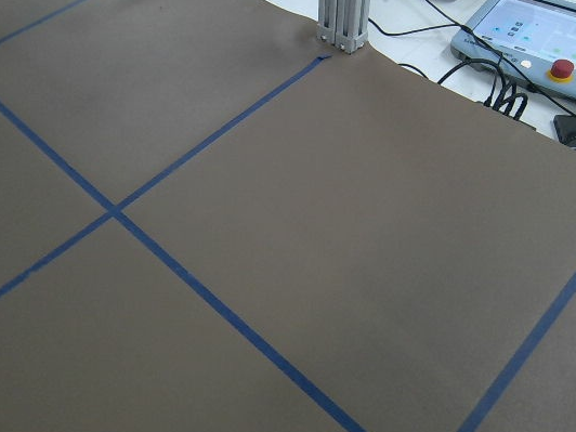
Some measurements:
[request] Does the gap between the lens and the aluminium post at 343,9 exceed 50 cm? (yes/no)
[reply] yes
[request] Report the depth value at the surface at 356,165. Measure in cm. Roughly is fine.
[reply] 57 cm
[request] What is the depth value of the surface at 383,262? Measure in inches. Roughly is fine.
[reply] 19 in
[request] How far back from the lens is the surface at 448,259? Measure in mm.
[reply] 487 mm
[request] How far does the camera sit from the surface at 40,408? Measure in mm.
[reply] 410 mm
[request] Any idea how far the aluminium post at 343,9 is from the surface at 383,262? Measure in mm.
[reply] 345 mm
